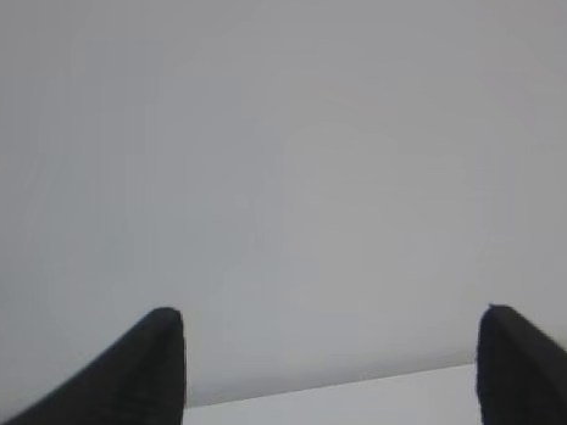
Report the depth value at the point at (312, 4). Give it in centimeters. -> 53.0
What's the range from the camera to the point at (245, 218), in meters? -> 0.614
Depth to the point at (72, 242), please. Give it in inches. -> 23.7
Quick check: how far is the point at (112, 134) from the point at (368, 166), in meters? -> 0.248
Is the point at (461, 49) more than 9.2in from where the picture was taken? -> Yep
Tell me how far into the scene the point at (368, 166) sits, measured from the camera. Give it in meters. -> 0.604
